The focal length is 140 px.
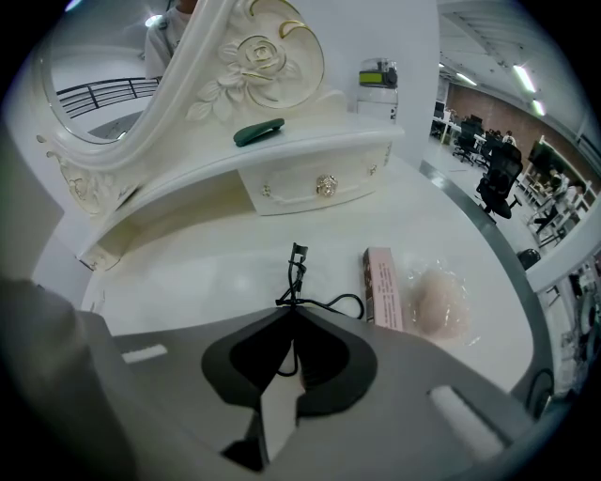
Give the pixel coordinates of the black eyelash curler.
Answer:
(296, 271)

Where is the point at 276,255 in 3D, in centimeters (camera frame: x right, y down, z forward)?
(-2.1, 1.9, 14.7)

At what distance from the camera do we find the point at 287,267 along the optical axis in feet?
0.446

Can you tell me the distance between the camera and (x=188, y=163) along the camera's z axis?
135 mm

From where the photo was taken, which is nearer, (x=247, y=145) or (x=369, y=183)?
(x=247, y=145)

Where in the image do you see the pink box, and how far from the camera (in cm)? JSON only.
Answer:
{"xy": [379, 287], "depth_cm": 9.2}

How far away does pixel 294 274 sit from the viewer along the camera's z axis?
0.126 metres

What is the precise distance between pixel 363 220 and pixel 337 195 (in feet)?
0.139

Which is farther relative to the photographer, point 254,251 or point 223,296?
point 254,251

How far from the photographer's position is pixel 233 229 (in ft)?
0.600

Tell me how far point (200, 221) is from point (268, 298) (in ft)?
0.600

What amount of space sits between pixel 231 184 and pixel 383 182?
267mm

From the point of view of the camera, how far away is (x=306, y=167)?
131 mm

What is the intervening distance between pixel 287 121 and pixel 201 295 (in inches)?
9.66

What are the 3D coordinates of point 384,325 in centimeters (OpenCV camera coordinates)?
(5.8, 5.9, 7.6)

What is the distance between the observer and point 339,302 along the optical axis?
10.8cm

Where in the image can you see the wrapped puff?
(437,302)

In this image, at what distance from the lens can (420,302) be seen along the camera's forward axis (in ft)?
0.268

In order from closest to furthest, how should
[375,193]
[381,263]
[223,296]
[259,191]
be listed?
1. [381,263]
2. [223,296]
3. [259,191]
4. [375,193]

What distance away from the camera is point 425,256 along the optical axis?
115mm
